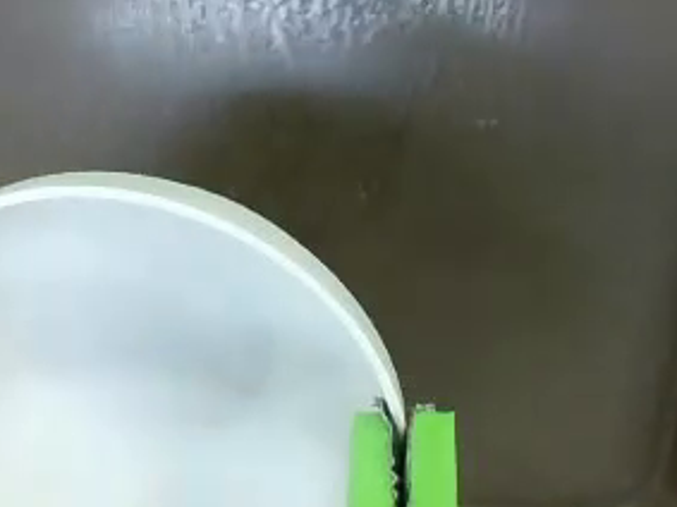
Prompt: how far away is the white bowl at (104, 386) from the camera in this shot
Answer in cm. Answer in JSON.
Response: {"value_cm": 19.3}

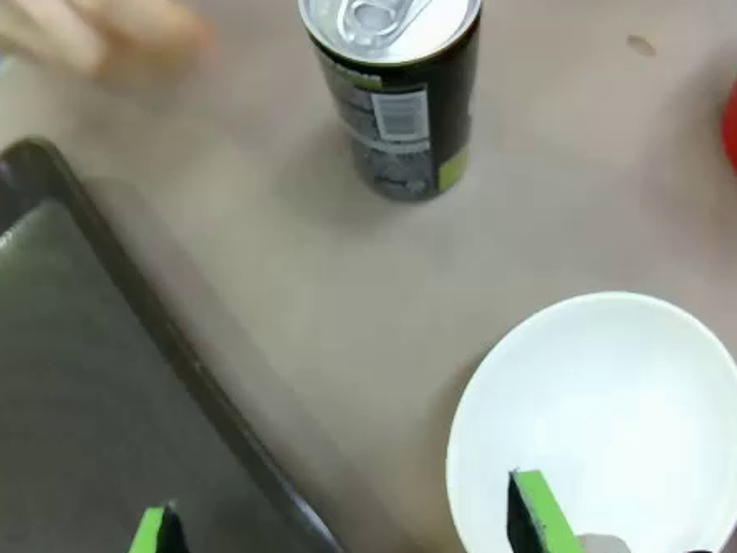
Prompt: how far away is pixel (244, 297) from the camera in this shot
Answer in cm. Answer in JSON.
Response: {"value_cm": 25.3}

